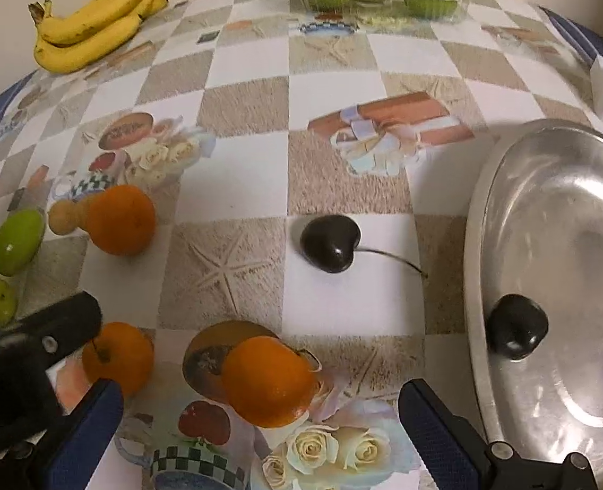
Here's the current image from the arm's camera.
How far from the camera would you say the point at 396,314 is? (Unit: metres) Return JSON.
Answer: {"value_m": 0.142}
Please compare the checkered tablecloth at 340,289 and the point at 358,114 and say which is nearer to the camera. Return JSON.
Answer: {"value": "checkered tablecloth at 340,289"}
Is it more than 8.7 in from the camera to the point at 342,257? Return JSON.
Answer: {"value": false}
